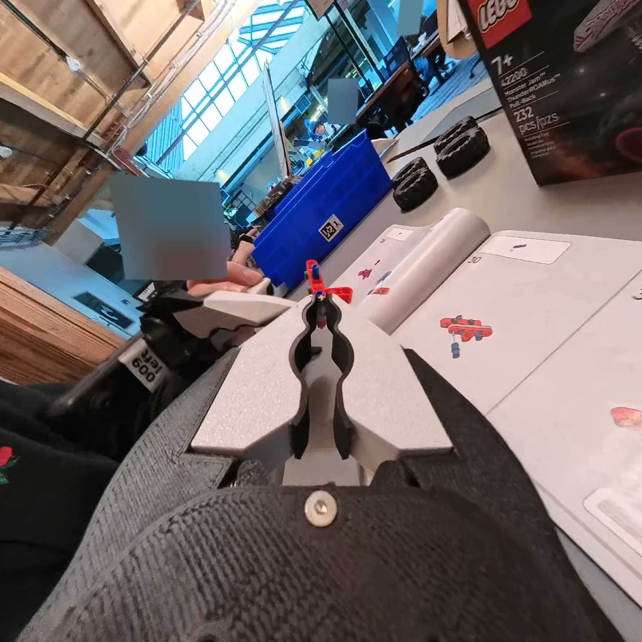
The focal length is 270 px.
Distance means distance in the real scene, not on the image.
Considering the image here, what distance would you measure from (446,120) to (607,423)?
61.1 cm

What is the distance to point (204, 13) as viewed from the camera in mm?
3940

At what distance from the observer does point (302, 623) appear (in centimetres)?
3.8

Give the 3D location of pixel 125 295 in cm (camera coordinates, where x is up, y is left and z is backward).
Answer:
(46.8, 357.9, -493.3)

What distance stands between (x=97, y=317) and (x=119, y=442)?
477.5 cm

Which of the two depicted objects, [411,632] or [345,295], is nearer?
[411,632]

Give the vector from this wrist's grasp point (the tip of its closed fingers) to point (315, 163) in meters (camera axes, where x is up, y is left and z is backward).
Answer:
(0.531, 0.019, -0.777)

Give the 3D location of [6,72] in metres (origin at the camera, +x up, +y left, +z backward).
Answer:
(2.496, 3.155, -2.705)

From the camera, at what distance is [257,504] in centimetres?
5.0

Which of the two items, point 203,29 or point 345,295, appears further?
point 203,29

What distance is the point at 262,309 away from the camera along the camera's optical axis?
163 mm

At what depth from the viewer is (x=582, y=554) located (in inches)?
3.36

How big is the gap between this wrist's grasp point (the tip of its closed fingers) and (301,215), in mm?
352

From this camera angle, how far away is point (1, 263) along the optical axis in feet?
11.144

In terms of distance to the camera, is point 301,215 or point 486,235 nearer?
point 486,235

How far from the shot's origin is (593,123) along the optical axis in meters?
0.156

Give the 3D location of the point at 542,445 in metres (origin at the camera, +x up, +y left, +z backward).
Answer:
(-0.050, -0.089, -0.108)

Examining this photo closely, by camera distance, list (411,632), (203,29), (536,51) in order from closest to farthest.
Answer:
(411,632) < (536,51) < (203,29)

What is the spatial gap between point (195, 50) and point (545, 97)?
5.863m

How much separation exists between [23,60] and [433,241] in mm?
4786

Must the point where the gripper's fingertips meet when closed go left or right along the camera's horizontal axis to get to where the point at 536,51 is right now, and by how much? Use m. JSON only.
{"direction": "right", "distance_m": 0.119}

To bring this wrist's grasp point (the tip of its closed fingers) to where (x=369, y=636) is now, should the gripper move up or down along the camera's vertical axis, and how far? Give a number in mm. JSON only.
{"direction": "down", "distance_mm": 58}

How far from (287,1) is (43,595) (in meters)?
6.911

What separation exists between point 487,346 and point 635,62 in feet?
0.485

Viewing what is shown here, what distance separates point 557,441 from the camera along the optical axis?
0.347 ft

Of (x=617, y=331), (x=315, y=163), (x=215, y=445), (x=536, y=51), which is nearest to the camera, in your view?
(x=215, y=445)

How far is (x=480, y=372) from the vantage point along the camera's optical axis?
0.478ft
